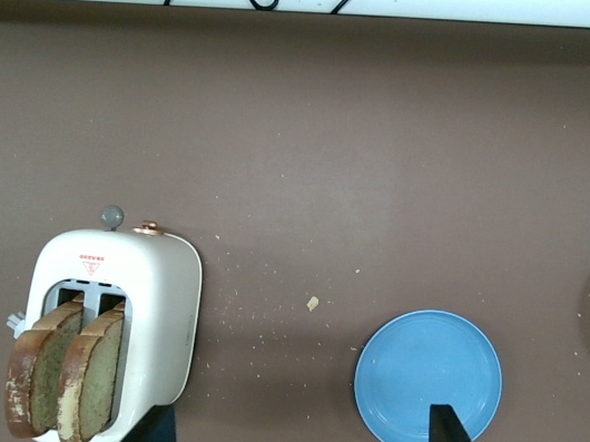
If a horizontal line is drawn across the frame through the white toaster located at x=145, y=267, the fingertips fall below it.
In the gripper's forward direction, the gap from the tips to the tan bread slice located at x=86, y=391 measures 196 millimeters.
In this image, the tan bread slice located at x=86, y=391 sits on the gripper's left.
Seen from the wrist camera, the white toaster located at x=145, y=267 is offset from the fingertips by 175 millimeters left.
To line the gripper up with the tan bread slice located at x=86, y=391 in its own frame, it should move 200 millimeters left and 76 millimeters down.
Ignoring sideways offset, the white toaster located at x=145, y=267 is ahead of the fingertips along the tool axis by 266 millimeters.
